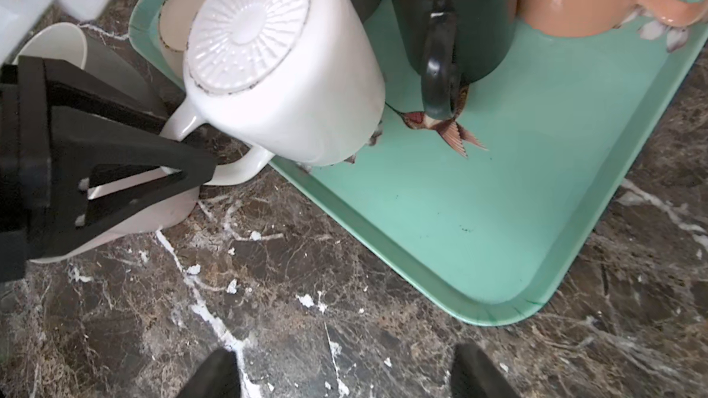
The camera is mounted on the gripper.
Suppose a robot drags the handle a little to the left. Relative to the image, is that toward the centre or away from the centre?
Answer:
Away from the centre.
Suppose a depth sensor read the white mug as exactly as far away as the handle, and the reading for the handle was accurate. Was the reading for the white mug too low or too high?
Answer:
Too high.
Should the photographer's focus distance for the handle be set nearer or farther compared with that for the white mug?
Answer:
Farther.
